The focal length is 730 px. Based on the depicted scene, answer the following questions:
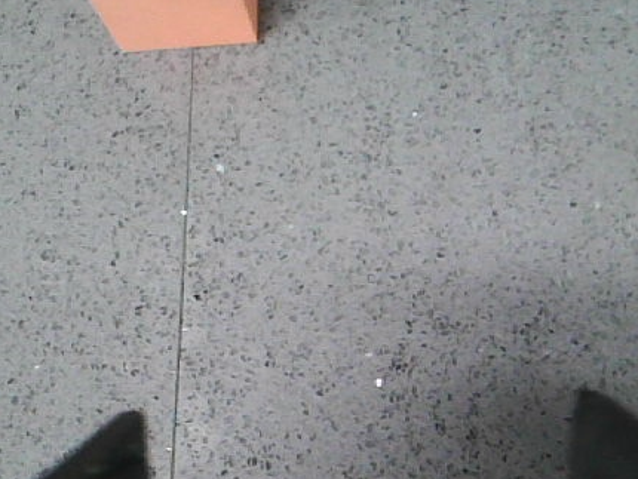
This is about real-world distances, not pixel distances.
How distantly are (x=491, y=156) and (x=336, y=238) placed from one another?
2.81 inches

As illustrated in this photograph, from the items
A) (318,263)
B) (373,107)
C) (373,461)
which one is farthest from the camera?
(373,107)

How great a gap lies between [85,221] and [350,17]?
0.471 ft

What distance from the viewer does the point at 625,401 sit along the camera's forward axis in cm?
25.8

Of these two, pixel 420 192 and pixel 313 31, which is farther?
pixel 313 31

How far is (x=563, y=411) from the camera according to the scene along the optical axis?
0.26m

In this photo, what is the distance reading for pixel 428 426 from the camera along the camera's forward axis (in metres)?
0.26

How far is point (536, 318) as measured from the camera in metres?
0.27

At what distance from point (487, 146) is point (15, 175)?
0.647 feet

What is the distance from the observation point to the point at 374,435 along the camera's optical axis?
264 mm

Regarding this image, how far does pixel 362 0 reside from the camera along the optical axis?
1.070 feet

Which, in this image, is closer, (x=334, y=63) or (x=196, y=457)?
(x=196, y=457)

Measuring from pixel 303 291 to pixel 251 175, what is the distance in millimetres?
55

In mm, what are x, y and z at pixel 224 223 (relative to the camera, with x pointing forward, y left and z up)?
(298, 38, 7)

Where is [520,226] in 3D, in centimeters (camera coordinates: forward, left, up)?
(28.4, -7.9, 0.5)

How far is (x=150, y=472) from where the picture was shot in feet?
0.36

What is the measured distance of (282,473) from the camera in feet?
0.86

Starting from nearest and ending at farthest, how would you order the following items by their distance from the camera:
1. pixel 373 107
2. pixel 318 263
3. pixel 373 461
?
pixel 373 461 < pixel 318 263 < pixel 373 107

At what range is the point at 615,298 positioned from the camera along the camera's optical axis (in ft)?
0.89

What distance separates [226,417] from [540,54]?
196 mm

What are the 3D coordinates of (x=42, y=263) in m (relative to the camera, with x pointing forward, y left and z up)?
(0.301, 0.111, -0.010)

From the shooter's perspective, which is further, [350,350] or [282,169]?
[282,169]

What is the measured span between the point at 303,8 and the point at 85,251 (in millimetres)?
142
